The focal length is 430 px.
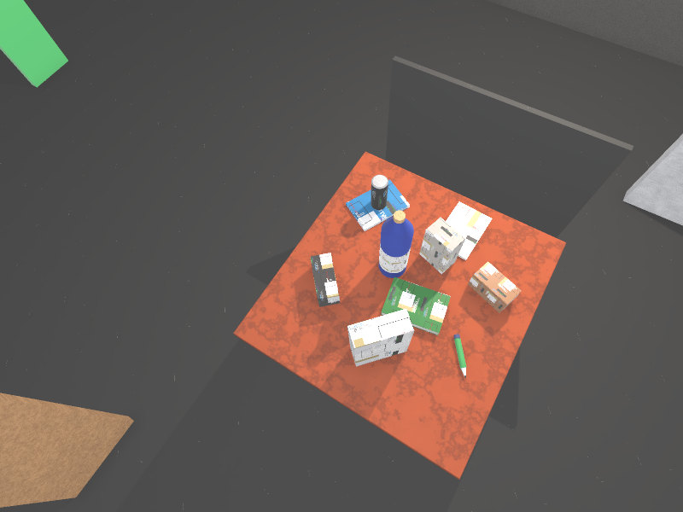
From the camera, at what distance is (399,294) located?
1300mm

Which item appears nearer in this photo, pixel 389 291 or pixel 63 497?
pixel 389 291

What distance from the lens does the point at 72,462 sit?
162.2 cm

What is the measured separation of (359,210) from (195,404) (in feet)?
3.82

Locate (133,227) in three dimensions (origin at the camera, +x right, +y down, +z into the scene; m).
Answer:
(-1.116, -0.154, 2.306)

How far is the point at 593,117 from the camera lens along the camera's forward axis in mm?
2468

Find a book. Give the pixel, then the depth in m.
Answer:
(468,226), 1.405 m

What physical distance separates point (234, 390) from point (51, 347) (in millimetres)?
923

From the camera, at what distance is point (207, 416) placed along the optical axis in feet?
6.14

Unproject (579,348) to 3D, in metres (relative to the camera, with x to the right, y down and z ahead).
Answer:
(1.061, 0.413, 1.916)

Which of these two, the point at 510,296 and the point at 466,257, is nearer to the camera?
the point at 510,296

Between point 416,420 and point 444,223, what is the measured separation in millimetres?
555

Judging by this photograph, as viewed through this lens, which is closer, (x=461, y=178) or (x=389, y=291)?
(x=389, y=291)

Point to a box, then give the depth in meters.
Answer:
(324,280), 1.282 meters

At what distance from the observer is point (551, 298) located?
6.632 feet

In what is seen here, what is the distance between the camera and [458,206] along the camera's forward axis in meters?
1.44

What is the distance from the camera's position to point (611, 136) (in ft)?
7.89

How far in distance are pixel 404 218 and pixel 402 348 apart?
0.37m

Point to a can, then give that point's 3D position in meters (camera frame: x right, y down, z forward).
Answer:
(379, 192), at (0.119, -0.199, 1.347)

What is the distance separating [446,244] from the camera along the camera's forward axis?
3.971 feet
